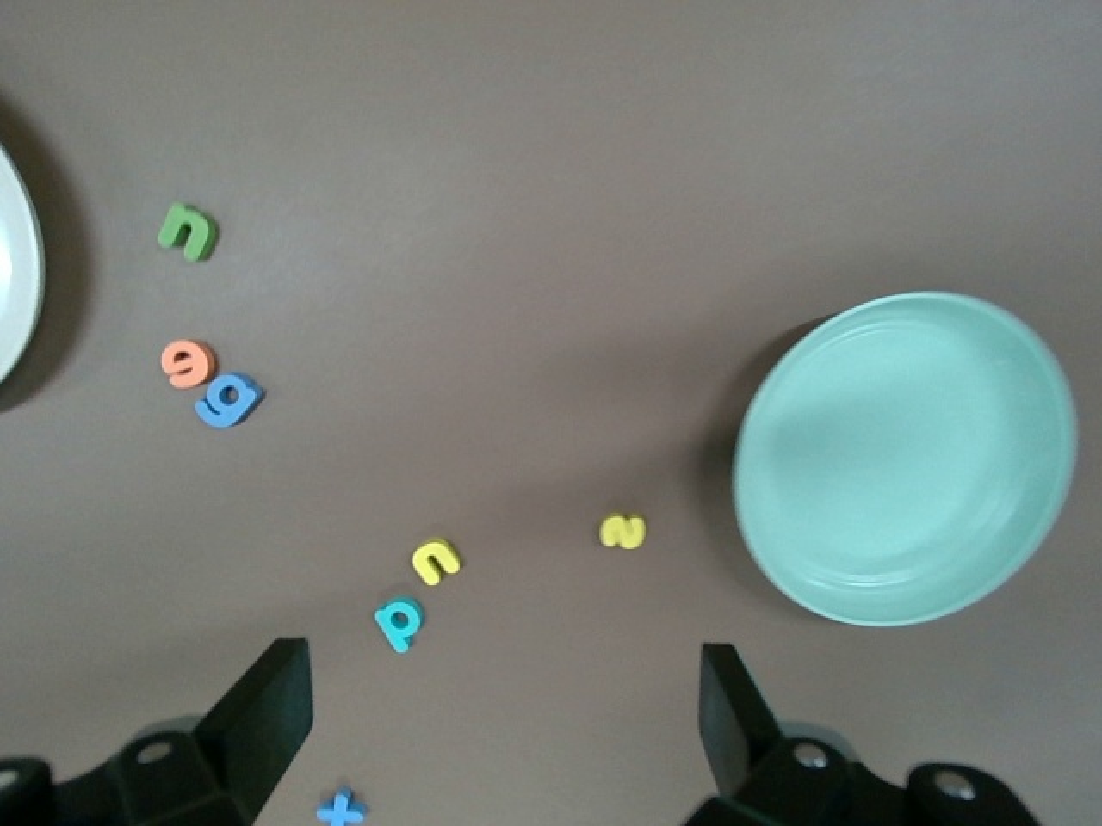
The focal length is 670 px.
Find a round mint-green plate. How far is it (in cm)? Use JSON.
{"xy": [904, 455], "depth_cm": 39.7}
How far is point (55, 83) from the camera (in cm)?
34.4
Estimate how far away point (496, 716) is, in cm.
43.0
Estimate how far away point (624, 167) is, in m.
0.363
